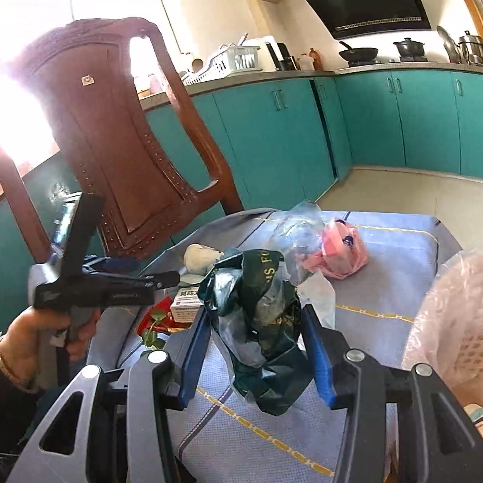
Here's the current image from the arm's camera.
Q1. What's the minimum gripper opening that fits around the dark green plastic bag located at <253, 308>? Answer in millimetres.
A1. Around 36 mm across.

Q2. How long would a straight line from the dark green plastic bag located at <253, 308> to the pink bag located at <343, 256> be? Answer in millimetres.
A2. Close to 176 mm.

